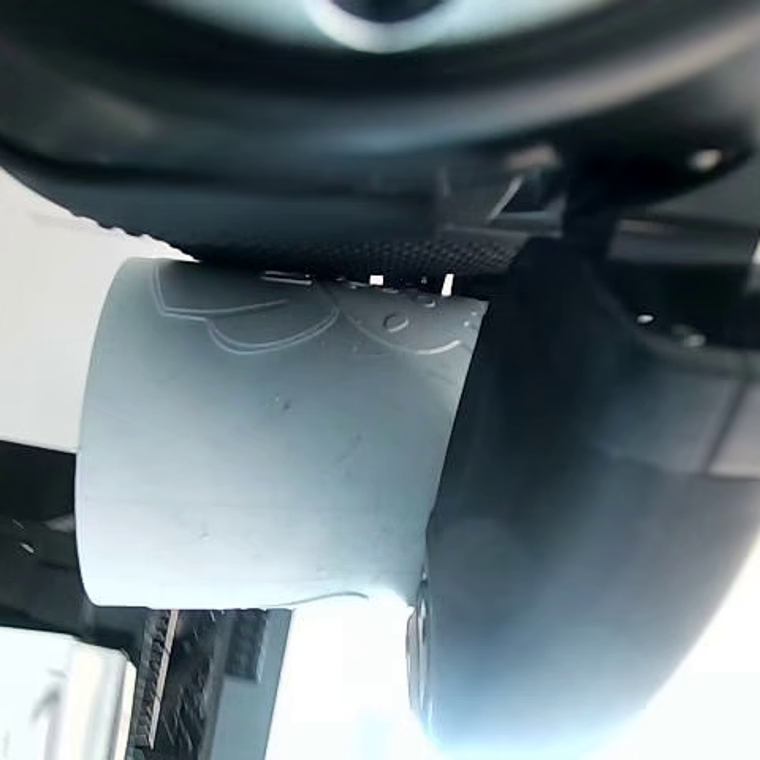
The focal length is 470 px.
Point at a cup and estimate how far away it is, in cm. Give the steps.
Location: (265, 442)
Opposite edges: (251, 607), (293, 285)
Size in the image = √((293 - 251)² + (607 - 285)²) = 325 px
True size ≈ 5.8 cm
Depth = focal length × true size / size in the image = 470 × 5.8 / 325 = 8.4 cm
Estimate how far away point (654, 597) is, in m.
0.052
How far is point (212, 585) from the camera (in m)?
0.079
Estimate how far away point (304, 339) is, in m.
0.083
